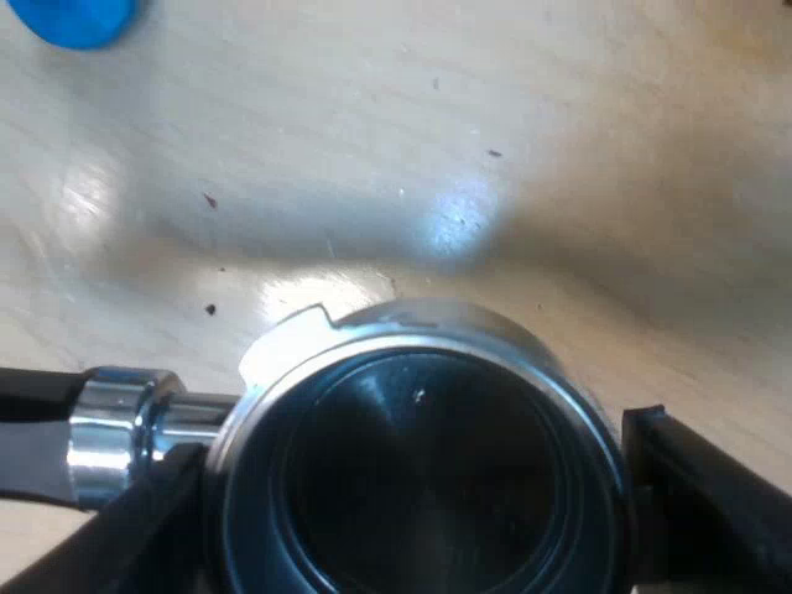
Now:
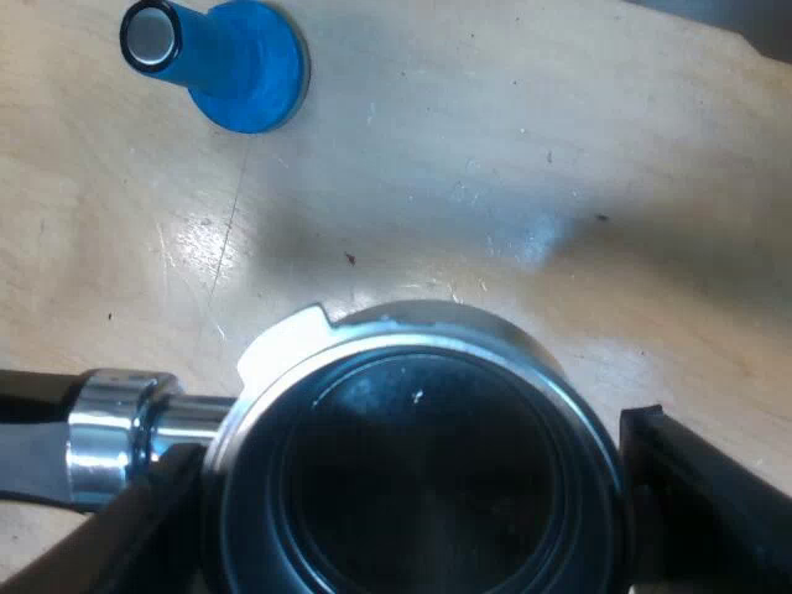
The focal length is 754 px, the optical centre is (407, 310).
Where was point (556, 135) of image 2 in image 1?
[444, 56]
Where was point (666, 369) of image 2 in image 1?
[566, 323]
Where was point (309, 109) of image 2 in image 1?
[156, 21]
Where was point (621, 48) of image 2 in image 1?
out of view
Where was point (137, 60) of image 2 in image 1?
out of view
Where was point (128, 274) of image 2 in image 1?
out of view
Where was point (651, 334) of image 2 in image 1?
[550, 285]
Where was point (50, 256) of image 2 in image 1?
out of view
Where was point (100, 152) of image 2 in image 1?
out of view
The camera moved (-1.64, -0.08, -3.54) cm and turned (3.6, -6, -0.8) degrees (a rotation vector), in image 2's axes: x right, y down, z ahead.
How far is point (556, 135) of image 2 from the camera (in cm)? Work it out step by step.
Same point in image 1: (444, 56)
Lens distortion: small
With the camera's turn undone = (444, 56) rotated by (-3.6, 6, 0.8) degrees = (526, 106)
Shift in x = 526 − 556 = -30 px
Pixels from centre = 526 − 407 = 119 px
Depth = (focal length × move right − pixels from centre × move ahead) ÷ shift = (754 × (-1.64) − 119 × (-3.54)) ÷ (-30) = (-1236.56 − (-421.26)) ÷ (-30) = -815.3 ÷ (-30) = 27.2 cm
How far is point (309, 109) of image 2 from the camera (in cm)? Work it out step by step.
Same point in image 1: (156, 21)
Lens distortion: small
With the camera's turn undone = (156, 21) rotated by (-3.6, 6, 0.8) degrees = (249, 79)
Shift in x = 249 − 309 = -60 px
Pixels from centre = 249 − 407 = -158 px
Depth = (focal length × move right − pixels from centre × move ahead) ÷ shift = (754 × (-1.64) − (-158) × (-3.54)) ÷ (-60) = (-1236.56 − 559.32) ÷ (-60) = -1795.88 ÷ (-60) = 29.9 cm
